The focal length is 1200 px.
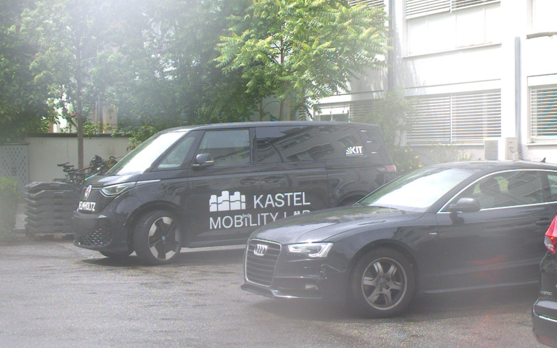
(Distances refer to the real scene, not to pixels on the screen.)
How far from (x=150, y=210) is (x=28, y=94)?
17.1 metres

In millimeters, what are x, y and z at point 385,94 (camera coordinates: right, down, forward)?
(2818, -2070, 31314)

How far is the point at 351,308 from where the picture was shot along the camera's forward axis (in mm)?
10860

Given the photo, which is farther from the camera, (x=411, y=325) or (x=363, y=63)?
(x=363, y=63)

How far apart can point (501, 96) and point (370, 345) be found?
1738 cm

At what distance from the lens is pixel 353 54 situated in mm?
26471

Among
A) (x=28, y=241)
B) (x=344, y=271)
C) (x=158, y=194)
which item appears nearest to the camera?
(x=344, y=271)

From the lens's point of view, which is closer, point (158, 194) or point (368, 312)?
point (368, 312)

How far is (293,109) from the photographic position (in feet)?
100

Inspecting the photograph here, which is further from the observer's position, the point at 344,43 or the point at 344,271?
the point at 344,43

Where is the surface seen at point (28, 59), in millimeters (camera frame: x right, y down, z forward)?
(-6770, -3081, 32444)

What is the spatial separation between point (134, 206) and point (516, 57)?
41.7ft

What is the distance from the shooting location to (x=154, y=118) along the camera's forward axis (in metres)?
30.8

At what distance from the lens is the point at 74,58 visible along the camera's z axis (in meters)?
27.0

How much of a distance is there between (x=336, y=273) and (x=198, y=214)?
18.9 feet

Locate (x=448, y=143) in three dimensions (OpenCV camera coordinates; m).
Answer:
(3.72, -0.65, 26.09)

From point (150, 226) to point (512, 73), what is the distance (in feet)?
41.6

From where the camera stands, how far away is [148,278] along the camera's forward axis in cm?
1414

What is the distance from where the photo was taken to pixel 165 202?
15903 millimetres

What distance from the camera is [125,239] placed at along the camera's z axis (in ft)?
51.5

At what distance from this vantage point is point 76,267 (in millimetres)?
15546

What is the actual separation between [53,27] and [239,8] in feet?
16.1

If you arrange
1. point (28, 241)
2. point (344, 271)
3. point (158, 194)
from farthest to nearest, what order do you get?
point (28, 241)
point (158, 194)
point (344, 271)
